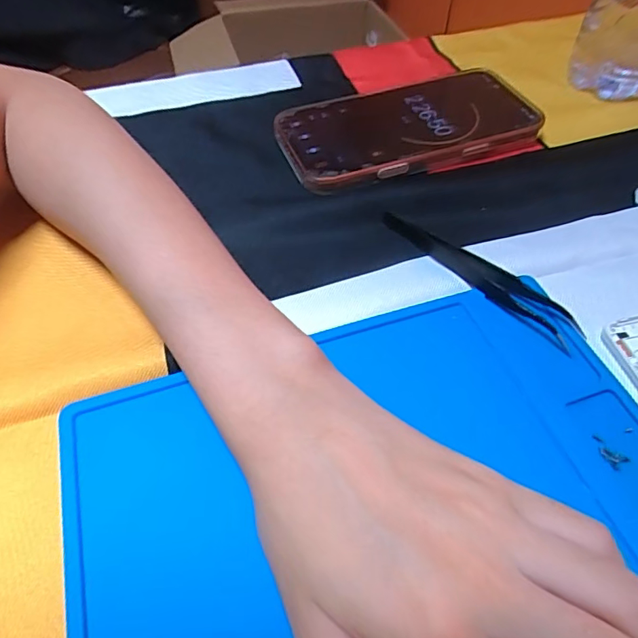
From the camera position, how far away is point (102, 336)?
9.25 inches

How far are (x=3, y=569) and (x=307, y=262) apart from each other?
17.8 cm

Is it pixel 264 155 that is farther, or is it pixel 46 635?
pixel 264 155

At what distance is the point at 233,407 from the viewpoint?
171 mm

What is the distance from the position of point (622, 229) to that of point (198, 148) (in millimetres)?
265

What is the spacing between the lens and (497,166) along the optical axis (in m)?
0.32

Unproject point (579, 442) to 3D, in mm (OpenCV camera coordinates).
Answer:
(105, 50, 204)

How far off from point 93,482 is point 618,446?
0.681 ft

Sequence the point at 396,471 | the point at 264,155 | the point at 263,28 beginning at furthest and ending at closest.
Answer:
the point at 263,28, the point at 264,155, the point at 396,471

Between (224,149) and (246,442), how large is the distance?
23.2 cm

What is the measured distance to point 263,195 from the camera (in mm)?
298

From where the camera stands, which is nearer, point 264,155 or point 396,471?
point 396,471

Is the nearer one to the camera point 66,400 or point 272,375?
point 272,375

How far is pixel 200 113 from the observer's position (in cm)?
36.7

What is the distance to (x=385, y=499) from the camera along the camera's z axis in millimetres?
151

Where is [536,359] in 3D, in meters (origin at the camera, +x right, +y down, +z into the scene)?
(0.098, 0.018, 0.227)

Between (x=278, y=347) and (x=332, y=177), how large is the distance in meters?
0.15

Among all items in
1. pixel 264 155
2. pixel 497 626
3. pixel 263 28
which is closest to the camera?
pixel 497 626

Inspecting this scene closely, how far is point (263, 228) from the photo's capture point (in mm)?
278

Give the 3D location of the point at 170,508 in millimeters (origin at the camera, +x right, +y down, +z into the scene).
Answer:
(-57, 73, 193)

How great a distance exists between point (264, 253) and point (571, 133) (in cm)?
23.0

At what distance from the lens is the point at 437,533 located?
14.2 cm

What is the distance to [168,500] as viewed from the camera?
195 millimetres
